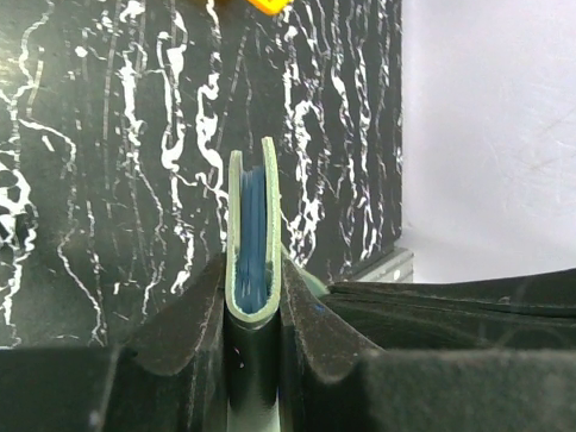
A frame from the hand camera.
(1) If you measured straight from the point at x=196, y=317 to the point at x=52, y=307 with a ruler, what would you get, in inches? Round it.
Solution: 10 inches
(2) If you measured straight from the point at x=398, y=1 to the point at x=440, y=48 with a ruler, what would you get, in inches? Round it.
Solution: 4 inches
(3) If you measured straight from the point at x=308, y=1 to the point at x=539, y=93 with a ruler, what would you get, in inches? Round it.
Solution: 13 inches
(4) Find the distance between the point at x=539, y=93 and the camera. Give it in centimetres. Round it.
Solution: 61 centimetres
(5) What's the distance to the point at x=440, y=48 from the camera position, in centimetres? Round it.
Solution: 67 centimetres
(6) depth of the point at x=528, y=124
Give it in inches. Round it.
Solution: 25 inches
